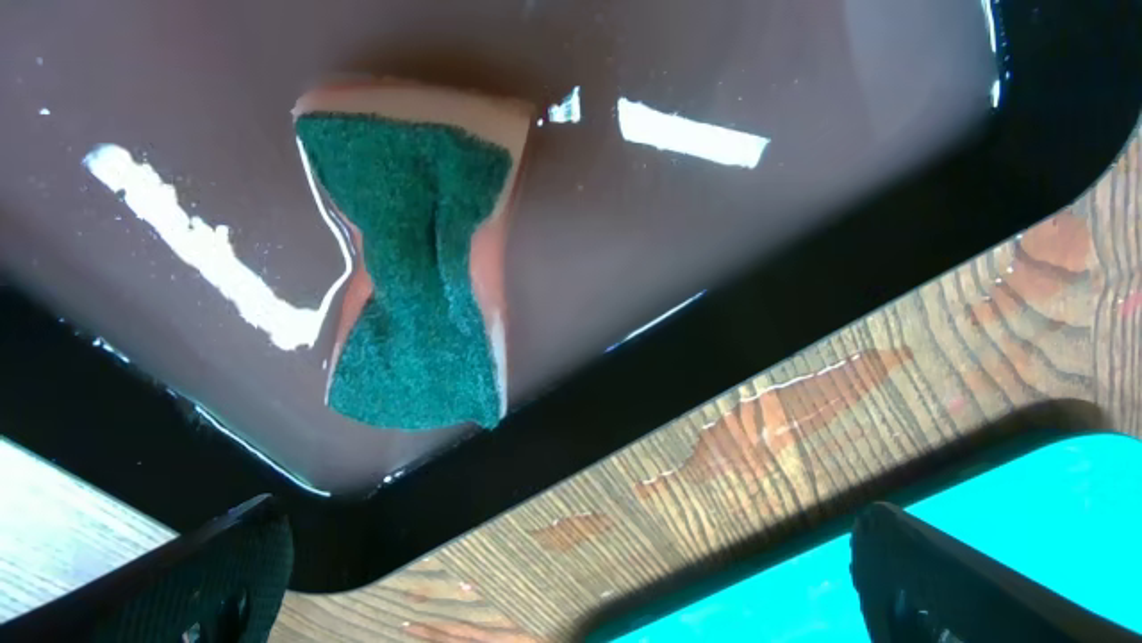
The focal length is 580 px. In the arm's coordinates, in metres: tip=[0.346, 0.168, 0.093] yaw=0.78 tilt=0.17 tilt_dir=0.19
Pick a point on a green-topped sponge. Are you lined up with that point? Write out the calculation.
Green-topped sponge: at (420, 268)
Where the gripper would land: (526, 271)
Error right in the picture ≈ -0.026 m
Error up in the picture ≈ 0.019 m
Picture right, in the arm's axes = (cos(yaw), sin(yaw)) = (cos(0.78), sin(0.78)) = (0.711, 0.703)
Picture up, in the arm's axes = (-sin(yaw), cos(yaw)) = (-0.703, 0.711)
Move = error right * picture right + error up * picture up = -0.026 * (0.711, 0.703) + 0.019 * (-0.703, 0.711) = (-0.032, -0.005) m
Goal = tip + move = (0.346, 0.168) + (-0.032, -0.005) = (0.314, 0.163) m
Distance to move = sqrt((-0.032)^2 + (-0.005)^2) = 0.032 m
Lined up (within 0.02 m)? 0.032 >= 0.02, so no
